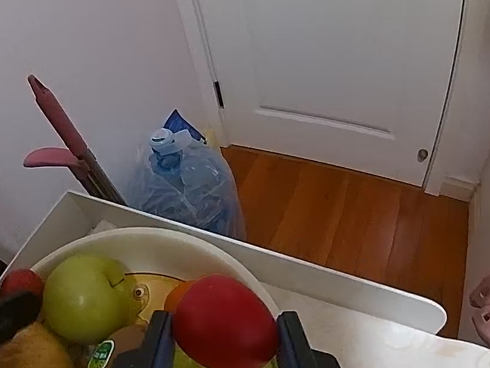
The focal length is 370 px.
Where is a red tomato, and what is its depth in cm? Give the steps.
Position in the image: (222, 325)
Opposite edges: (184, 294), (268, 362)
Apparent span = sqrt((268 - 184)^2 + (362 - 294)^2) = 108 px
Actual span ≈ 3.5 cm
Distance from the camera = focal length * actual span / apparent span = 370 * 3.5 / 108 = 12.0 cm
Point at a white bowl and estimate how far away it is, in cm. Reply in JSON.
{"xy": [147, 250], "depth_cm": 22.7}
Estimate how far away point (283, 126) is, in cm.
122.2
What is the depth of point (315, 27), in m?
0.87
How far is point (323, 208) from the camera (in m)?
1.16
